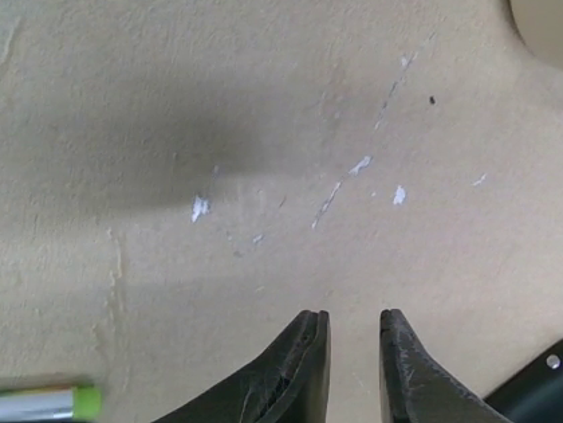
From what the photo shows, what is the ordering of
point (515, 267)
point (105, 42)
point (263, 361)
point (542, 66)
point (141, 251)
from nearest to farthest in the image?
1. point (263, 361)
2. point (105, 42)
3. point (141, 251)
4. point (542, 66)
5. point (515, 267)

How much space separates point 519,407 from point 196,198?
0.672 feet

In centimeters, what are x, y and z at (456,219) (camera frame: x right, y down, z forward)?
(6.9, 0.3, 21.9)

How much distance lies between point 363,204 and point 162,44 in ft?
0.274

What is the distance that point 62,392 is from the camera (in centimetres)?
18.0

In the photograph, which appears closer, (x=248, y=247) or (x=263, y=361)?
(x=263, y=361)

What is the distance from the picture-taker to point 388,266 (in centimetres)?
21.5

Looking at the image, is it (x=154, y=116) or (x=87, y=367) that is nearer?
(x=154, y=116)

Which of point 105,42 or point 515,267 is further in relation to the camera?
point 515,267

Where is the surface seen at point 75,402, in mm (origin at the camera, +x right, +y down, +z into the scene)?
(-59, 56, 180)

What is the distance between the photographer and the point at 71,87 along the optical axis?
15.1cm

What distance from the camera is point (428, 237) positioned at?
8.54 inches

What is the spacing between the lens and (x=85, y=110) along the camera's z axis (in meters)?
0.155

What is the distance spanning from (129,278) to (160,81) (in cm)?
5.9

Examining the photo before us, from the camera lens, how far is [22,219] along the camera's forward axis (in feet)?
0.526

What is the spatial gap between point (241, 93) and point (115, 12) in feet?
0.122

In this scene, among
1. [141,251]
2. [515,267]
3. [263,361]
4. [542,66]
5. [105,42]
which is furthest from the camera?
[515,267]

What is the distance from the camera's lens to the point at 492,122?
0.205m

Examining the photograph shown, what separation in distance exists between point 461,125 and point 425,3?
4.7cm

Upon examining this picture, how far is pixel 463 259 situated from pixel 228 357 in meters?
0.100

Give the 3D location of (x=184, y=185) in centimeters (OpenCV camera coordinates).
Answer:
(-2.7, -0.7, 17.2)

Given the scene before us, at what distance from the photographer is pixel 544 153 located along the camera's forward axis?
0.222m

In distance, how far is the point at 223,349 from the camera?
20.3 centimetres
